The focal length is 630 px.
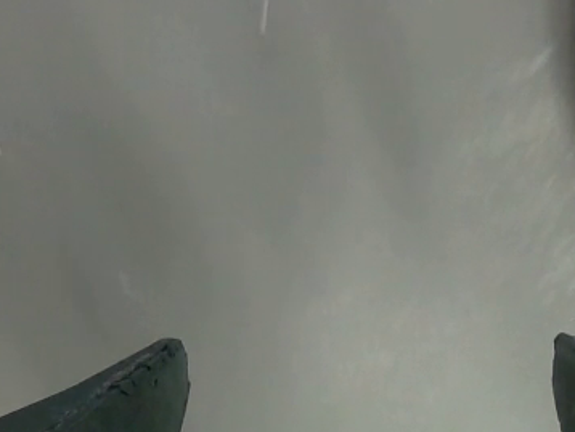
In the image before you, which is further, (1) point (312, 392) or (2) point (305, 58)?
(1) point (312, 392)

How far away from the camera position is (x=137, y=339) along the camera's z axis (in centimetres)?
24.6

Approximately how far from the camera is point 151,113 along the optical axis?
232mm

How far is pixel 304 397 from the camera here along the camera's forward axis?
0.25m

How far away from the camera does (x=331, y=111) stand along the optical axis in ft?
0.76

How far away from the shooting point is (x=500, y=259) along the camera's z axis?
24.2 cm

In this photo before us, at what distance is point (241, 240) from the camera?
24.0 cm

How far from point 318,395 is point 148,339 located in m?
0.07

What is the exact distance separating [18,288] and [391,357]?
144 millimetres

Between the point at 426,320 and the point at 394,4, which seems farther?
the point at 426,320

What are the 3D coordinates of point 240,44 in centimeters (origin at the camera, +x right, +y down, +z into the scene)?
(-1.6, -5.9, 22.7)

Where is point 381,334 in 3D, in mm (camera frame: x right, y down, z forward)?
(38, 48, 247)

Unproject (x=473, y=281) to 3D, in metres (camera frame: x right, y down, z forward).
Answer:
(0.074, 0.026, 0.243)

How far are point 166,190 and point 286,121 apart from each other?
0.05m

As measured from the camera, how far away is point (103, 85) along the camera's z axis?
0.755 feet

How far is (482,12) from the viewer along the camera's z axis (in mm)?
225

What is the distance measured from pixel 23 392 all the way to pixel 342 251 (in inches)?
5.32

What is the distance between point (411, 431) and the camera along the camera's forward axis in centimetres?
25.5

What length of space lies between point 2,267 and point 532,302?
0.20m

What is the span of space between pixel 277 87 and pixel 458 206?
81 mm

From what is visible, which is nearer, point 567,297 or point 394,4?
point 394,4
